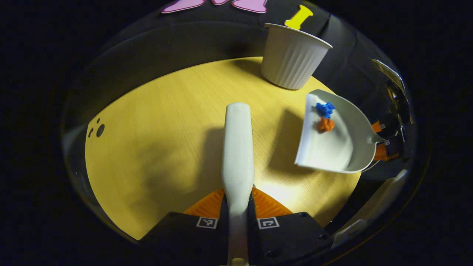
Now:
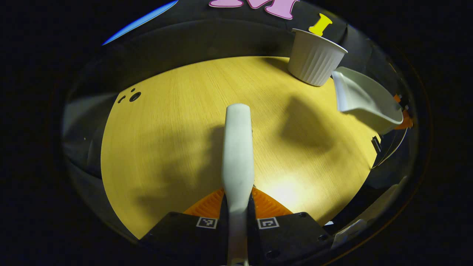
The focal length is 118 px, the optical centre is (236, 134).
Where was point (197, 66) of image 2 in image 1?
[158, 82]
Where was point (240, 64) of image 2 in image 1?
[203, 74]
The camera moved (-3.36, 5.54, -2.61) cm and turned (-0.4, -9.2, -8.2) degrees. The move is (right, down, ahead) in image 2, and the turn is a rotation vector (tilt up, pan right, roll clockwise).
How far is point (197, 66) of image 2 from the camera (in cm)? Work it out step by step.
Same point in image 1: (158, 82)
Lens distortion: too large to triangulate
Depth by eye ≈ 35.1 cm
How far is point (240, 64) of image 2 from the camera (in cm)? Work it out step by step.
Same point in image 1: (203, 74)
Lens distortion: too large to triangulate
Depth by eye ≈ 36.7 cm
